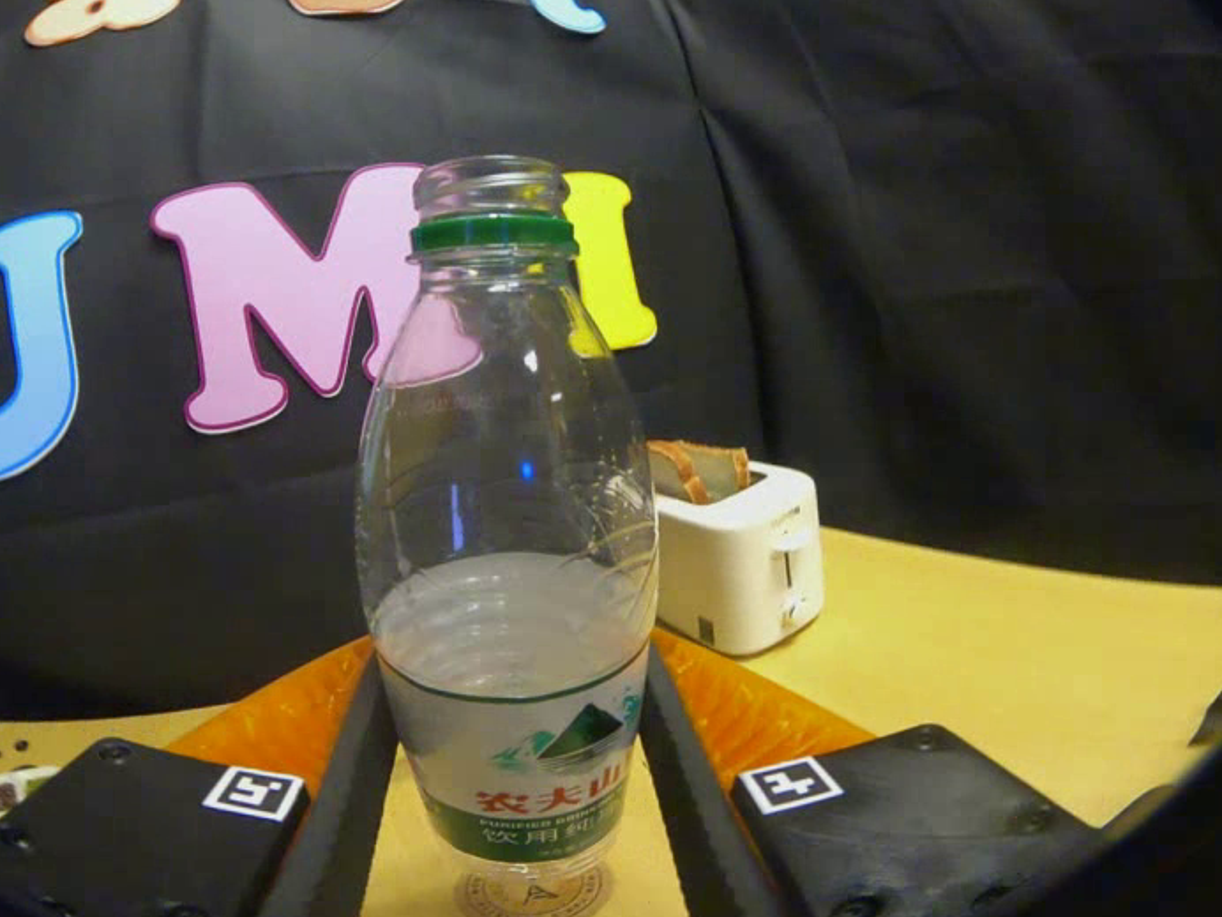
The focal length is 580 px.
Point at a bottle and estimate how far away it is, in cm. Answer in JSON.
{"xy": [504, 460], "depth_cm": 9.9}
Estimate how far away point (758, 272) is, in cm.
98.4
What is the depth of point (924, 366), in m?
0.785
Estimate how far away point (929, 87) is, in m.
0.637
